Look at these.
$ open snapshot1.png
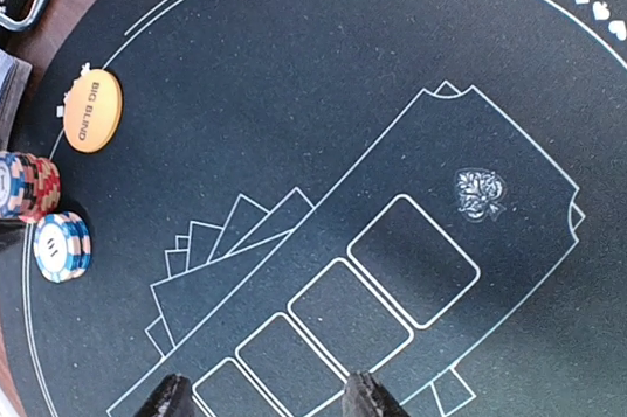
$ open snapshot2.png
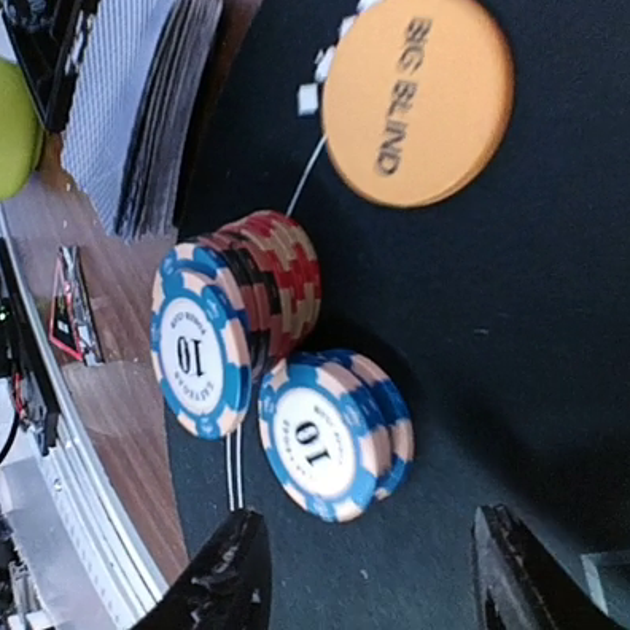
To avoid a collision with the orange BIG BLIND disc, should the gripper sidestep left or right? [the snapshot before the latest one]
right
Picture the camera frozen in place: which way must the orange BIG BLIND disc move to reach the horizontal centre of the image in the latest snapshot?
left
